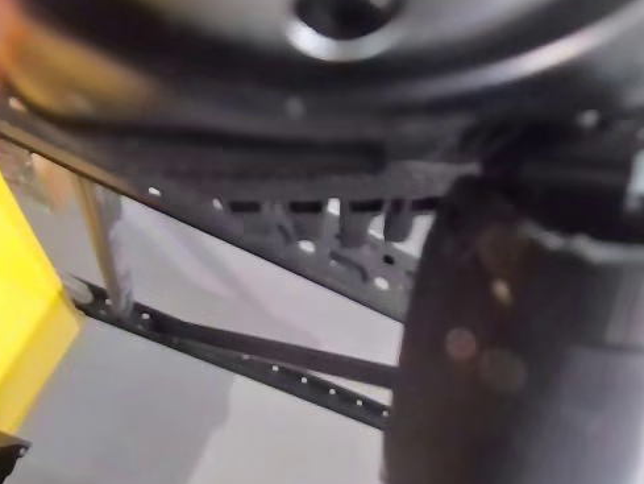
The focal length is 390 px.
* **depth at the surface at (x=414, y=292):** 6 cm
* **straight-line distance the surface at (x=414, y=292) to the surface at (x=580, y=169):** 3 cm
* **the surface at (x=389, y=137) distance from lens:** 6 cm
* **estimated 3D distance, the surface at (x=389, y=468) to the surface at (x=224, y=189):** 6 cm
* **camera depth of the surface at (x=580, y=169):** 5 cm
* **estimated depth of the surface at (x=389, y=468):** 7 cm
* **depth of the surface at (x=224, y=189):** 7 cm
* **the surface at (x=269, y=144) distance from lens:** 6 cm
